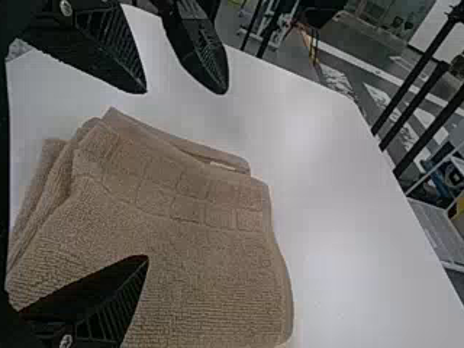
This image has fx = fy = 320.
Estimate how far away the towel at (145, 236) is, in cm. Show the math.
Actual size ≈ 21.3 cm
Endpoints: (26, 194), (288, 287)
Size in pixels = √((288 − 26)² + (287 − 194)²) = 278 px
Distance = focal length × actual size ÷ size in pixels = 320 × 21.3 ÷ 278 = 24.5 cm
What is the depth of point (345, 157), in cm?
55.9
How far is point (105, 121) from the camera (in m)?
0.261
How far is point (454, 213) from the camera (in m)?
2.227
